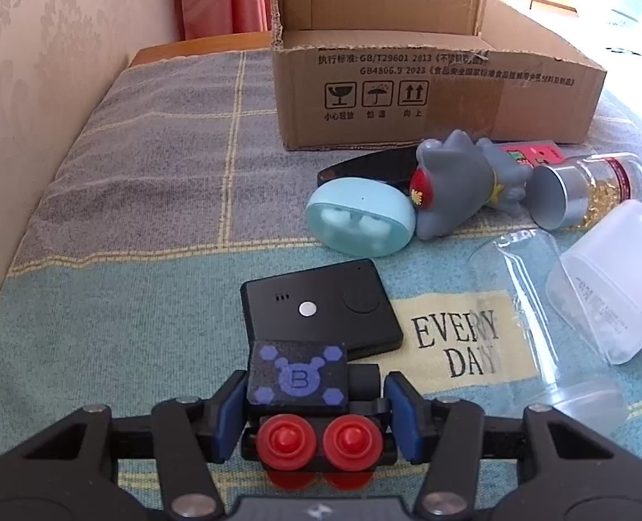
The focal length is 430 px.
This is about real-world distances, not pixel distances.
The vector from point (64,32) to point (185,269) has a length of 27 cm.
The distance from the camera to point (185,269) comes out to 22 cm.
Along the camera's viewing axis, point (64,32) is 29 cm out.
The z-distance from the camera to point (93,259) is 22 cm.
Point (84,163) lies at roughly 28 cm from the camera.
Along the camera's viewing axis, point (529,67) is 25 cm out.
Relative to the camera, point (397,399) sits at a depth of 12 cm.
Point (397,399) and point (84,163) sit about 28 cm from each other.
